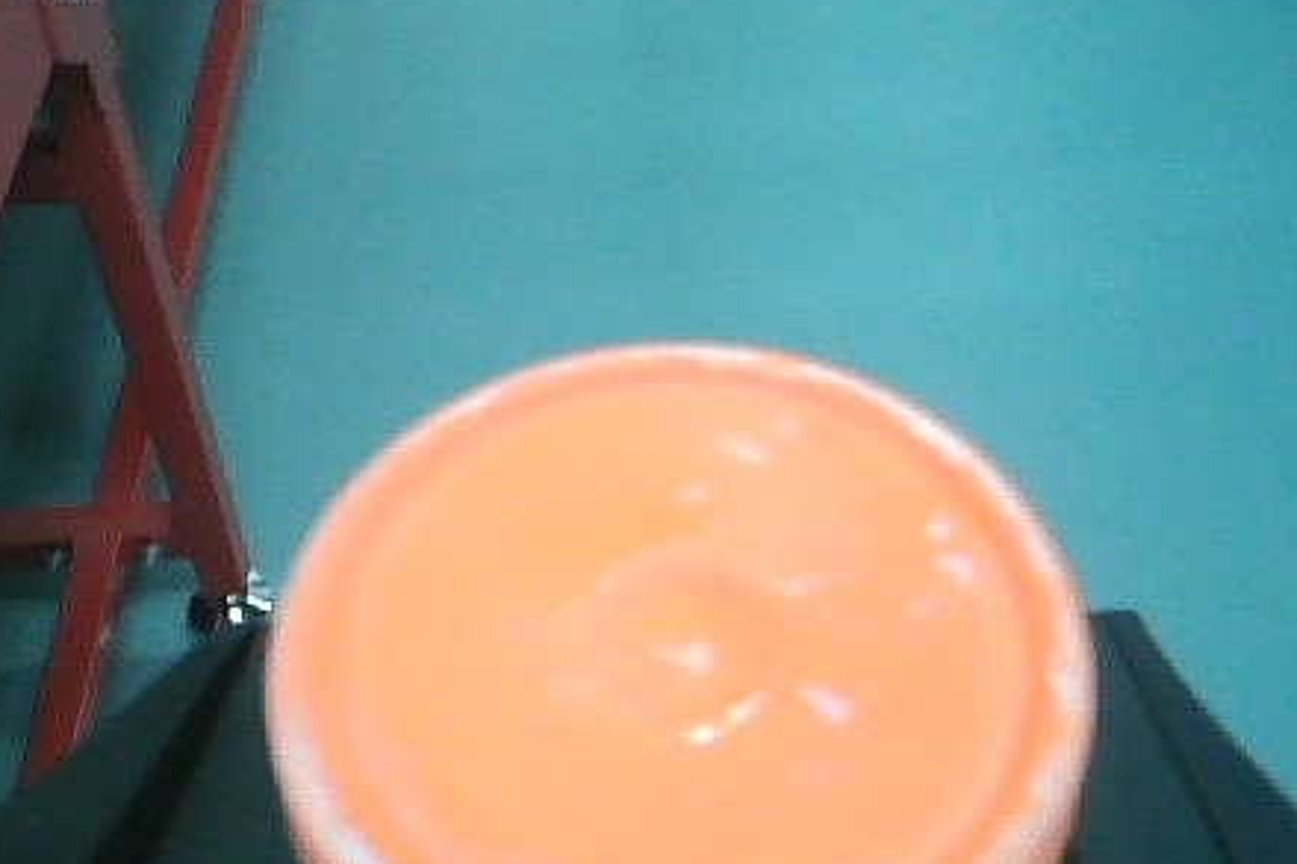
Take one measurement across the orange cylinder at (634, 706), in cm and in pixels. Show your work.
Real size ≈ 5.1 cm
Edge pixels: (266, 706), (1092, 706)
Size in pixels = 1092 - 266 = 826 px
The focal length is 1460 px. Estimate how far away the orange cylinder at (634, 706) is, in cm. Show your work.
Distance = focal length × real size / size in pixels = 1460 × 5.1 / 826 = 9.0 cm
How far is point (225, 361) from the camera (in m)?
1.585
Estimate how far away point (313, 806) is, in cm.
8.7
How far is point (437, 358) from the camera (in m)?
1.601
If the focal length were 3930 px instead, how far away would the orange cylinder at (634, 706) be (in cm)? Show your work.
Distance = focal length × real size / size in pixels = 3930 × 5.1 / 826 = 24.3 cm
